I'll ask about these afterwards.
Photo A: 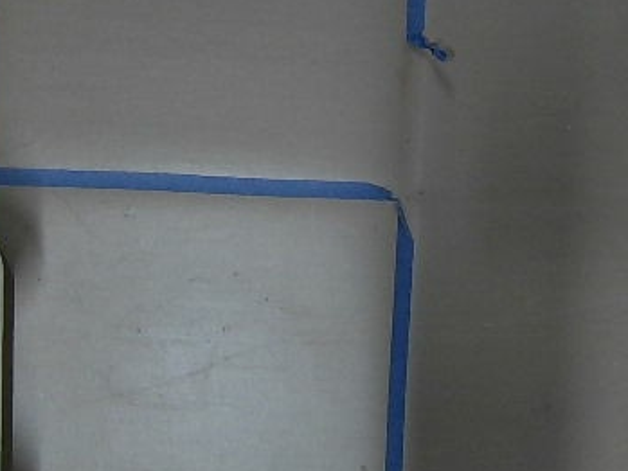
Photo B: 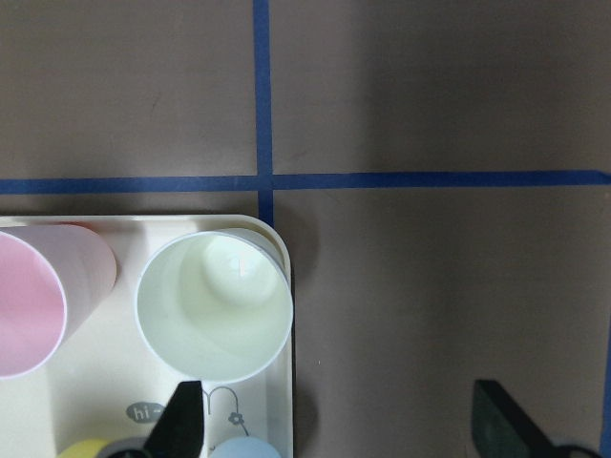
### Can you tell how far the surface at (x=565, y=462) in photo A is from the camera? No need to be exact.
approx. 480 mm

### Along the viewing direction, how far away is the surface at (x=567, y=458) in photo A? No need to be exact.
approx. 480 mm

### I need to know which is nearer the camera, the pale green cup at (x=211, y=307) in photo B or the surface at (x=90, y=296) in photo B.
the surface at (x=90, y=296) in photo B

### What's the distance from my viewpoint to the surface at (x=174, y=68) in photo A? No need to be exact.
approx. 477 mm

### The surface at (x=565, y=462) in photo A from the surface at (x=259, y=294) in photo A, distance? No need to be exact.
approx. 204 mm

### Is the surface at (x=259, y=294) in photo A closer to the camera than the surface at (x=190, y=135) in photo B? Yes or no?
no

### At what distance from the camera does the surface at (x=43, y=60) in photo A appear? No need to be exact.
approx. 482 mm

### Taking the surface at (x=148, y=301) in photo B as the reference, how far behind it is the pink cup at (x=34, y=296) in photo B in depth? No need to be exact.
approx. 51 mm

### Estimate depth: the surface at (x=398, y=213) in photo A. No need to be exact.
approx. 474 mm

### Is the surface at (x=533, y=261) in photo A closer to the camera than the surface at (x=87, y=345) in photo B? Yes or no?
no

